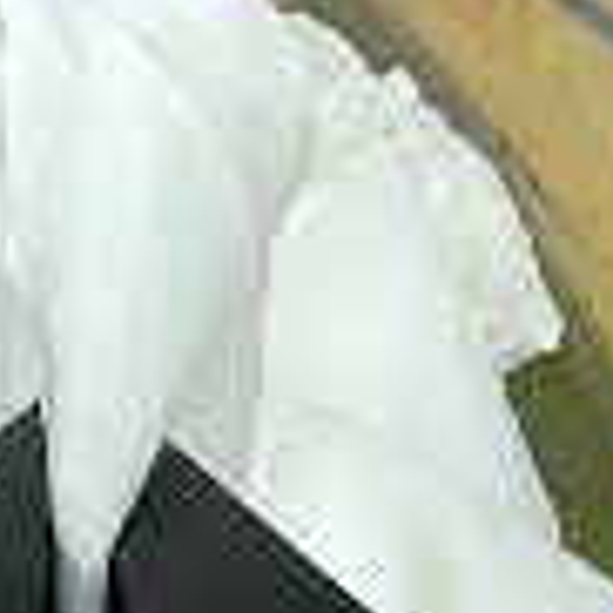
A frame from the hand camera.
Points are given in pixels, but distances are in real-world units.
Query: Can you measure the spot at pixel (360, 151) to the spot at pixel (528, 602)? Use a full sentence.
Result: The estimated distance from the spot at pixel (528, 602) to the spot at pixel (360, 151) is 21.2 centimeters.
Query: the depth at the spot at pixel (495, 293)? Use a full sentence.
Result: The spot at pixel (495, 293) lies at roughly 57.3 centimeters from the camera.
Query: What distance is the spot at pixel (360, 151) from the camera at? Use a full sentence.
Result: From the viewpoint of this photo, the spot at pixel (360, 151) is 57.7 centimeters away.
